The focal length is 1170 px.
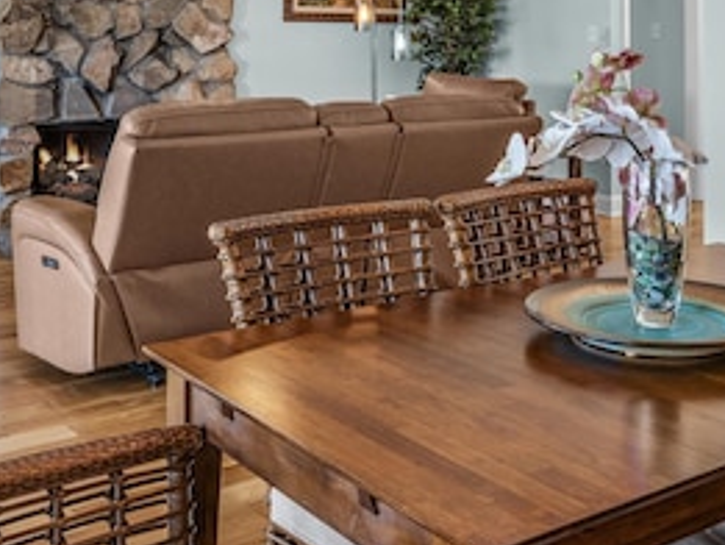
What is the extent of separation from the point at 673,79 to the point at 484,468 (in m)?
8.06

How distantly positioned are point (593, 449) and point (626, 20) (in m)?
6.93

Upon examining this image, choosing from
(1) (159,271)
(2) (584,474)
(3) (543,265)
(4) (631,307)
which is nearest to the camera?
(2) (584,474)

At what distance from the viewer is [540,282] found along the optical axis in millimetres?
2288

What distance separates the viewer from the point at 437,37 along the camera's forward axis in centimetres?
856

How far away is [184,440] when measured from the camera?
1.72m

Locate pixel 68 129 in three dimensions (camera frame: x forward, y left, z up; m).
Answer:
(7.29, 1.79, 0.87)

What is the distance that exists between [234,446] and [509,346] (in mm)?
459

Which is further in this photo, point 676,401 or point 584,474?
point 676,401

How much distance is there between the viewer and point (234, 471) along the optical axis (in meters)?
3.37

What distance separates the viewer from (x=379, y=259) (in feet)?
7.39

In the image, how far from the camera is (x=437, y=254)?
453 cm

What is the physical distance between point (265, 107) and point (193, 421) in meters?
2.27

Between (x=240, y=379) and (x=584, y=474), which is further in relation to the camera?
(x=240, y=379)

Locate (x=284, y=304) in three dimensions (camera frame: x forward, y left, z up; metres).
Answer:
(2.12, 0.14, -0.06)

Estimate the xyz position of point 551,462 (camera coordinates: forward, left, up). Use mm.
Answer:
(1346, -219, -220)

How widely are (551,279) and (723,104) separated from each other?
3.14 m

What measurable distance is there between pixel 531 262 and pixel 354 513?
3.94 ft

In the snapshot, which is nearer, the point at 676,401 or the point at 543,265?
the point at 676,401

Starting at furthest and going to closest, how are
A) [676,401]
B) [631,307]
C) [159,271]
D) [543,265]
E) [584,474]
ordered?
[159,271] > [543,265] > [631,307] > [676,401] > [584,474]

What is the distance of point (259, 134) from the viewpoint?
12.6ft

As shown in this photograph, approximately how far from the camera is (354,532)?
1415 millimetres

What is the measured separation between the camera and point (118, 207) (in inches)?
150
